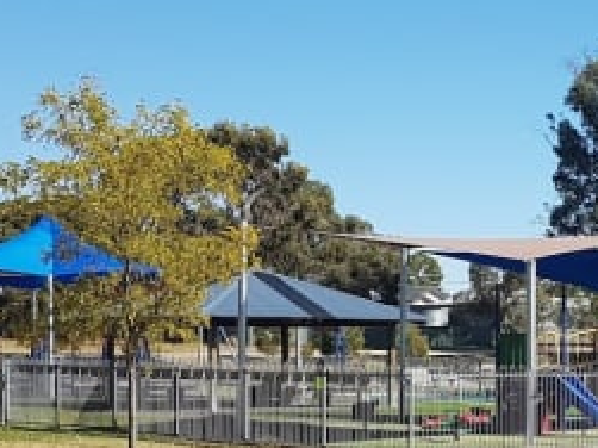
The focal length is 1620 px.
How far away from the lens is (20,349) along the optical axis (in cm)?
7839

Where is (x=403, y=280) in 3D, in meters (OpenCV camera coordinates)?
(2.28, 1.22, 35.55)

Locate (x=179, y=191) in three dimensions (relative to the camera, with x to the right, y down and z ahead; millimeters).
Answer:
(-1872, -499, 26633)

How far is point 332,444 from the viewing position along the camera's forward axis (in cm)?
2843

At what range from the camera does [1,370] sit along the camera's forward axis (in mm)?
37932

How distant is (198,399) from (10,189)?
7.00 metres

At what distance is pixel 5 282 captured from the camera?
44.9m

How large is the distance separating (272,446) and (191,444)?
71.1 inches

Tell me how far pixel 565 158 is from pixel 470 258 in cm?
3565

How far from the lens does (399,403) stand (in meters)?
31.9

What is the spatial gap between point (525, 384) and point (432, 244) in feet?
19.5

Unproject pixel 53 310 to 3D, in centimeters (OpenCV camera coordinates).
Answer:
(-392, 143, 2706)

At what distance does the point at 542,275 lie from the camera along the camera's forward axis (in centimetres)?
3518

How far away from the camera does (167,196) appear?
86.9 feet

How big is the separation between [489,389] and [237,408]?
4718mm

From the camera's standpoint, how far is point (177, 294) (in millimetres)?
26217

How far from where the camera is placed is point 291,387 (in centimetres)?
2964

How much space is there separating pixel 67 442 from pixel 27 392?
6021 mm
